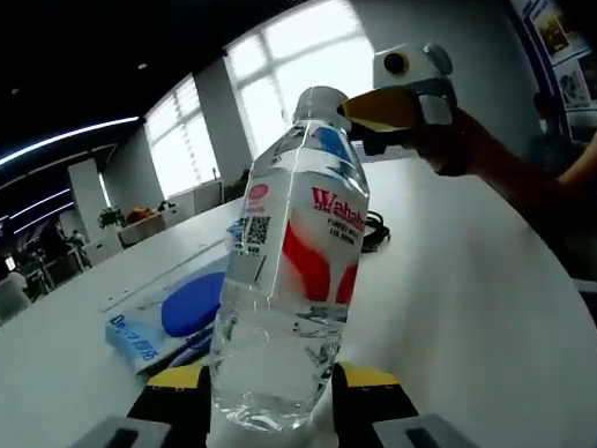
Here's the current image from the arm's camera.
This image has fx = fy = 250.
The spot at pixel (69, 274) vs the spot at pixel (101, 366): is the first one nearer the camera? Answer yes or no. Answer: no
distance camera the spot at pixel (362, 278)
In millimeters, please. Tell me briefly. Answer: Around 234 mm.
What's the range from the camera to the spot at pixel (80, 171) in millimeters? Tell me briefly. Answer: About 3527 mm.
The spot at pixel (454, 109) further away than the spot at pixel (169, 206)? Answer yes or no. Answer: no
